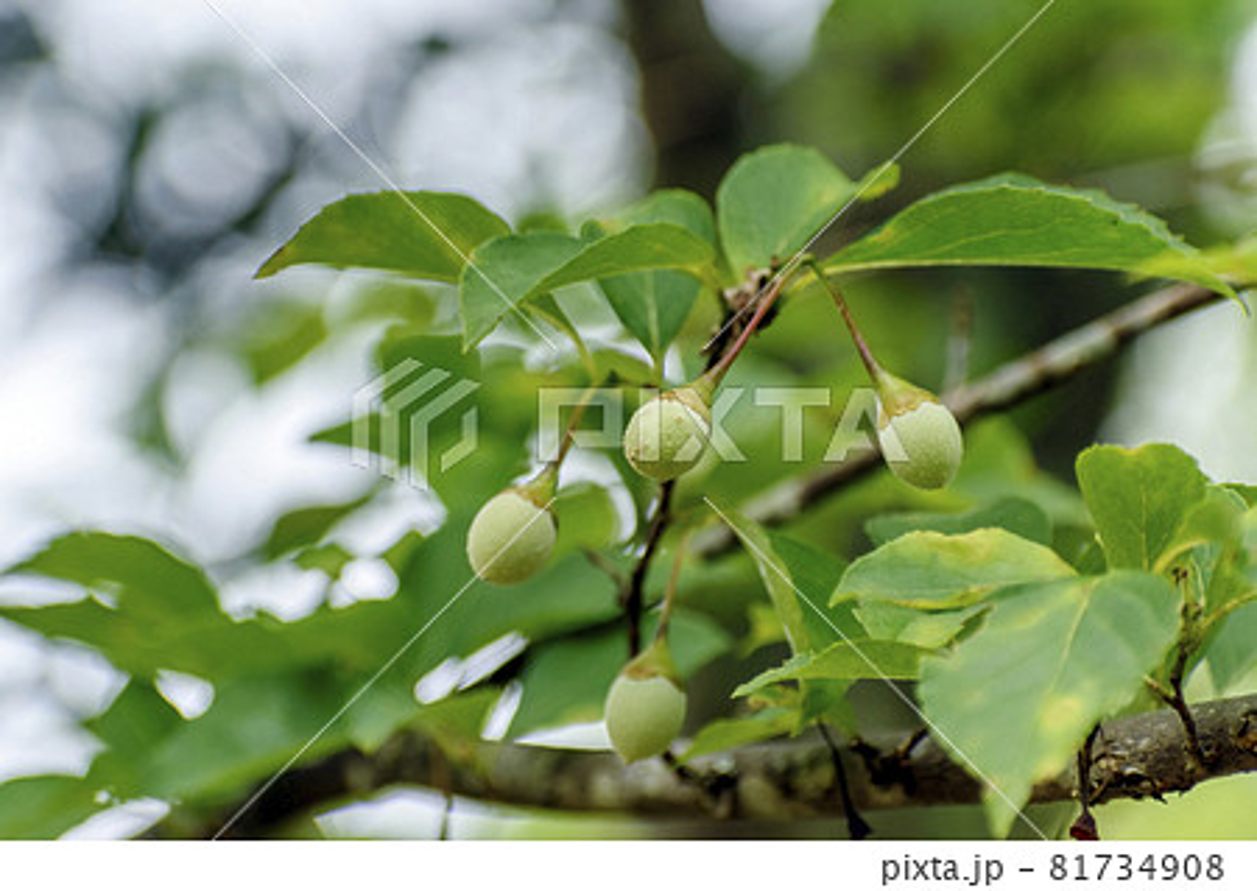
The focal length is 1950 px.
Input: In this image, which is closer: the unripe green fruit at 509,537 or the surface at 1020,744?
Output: The surface at 1020,744
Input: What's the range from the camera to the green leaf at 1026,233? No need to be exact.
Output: 23 cm
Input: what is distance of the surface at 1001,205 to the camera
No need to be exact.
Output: 23 cm
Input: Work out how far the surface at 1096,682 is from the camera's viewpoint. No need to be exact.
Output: 19 cm
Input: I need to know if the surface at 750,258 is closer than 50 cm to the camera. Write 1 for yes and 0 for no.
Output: 1
